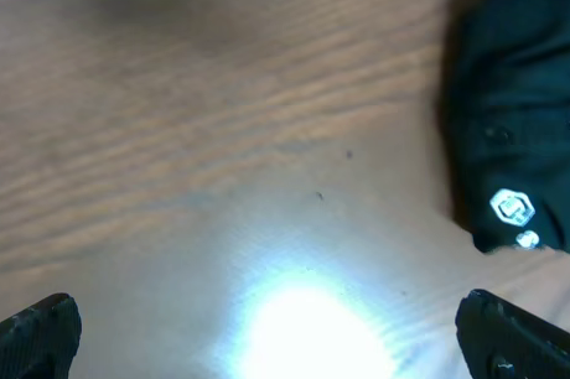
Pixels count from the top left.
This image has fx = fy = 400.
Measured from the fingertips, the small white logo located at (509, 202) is 23.7 cm away.
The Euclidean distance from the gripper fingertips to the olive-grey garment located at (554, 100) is 26.3 cm.
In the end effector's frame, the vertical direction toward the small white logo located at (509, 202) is down.
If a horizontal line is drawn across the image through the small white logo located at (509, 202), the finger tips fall below it.
